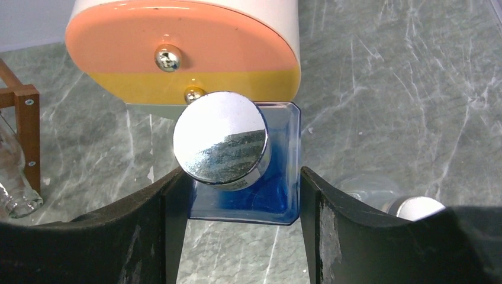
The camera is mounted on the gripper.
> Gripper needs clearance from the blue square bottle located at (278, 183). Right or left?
left
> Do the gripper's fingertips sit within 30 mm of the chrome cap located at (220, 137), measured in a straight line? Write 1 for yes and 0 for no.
0
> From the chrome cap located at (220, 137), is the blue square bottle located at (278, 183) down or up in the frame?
down
